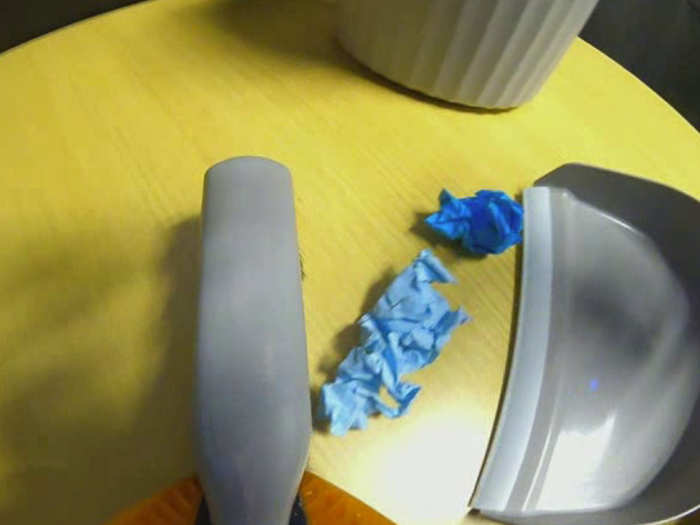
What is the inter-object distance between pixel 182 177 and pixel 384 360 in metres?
0.141

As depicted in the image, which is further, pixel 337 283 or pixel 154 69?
pixel 154 69

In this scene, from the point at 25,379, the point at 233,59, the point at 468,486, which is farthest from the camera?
the point at 233,59

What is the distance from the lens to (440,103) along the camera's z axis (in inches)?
10.41

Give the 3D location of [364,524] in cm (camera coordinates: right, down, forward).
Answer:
(0.9, 8.3, 9.5)

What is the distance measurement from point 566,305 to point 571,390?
51 millimetres

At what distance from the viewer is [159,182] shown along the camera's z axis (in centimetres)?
18.9

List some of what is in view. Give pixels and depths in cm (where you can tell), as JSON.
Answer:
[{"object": "desk", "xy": [9, 307], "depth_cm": 14.4}, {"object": "smaller ball", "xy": [480, 219], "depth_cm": 21.1}, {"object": "broom", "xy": [249, 333]}, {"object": "longer crumpled strip", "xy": [388, 346], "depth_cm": 17.0}]

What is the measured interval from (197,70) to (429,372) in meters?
0.247

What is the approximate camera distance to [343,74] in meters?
0.258

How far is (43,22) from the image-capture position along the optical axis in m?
0.224

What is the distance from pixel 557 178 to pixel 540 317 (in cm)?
10.4

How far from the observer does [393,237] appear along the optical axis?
20.7 cm

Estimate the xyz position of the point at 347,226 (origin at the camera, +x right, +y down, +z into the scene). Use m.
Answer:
(-0.001, -0.020, 0.203)

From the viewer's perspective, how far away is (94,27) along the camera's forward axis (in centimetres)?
24.0

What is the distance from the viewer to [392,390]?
0.166 meters

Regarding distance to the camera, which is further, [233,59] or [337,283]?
[233,59]

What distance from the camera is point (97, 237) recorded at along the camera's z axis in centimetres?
17.0
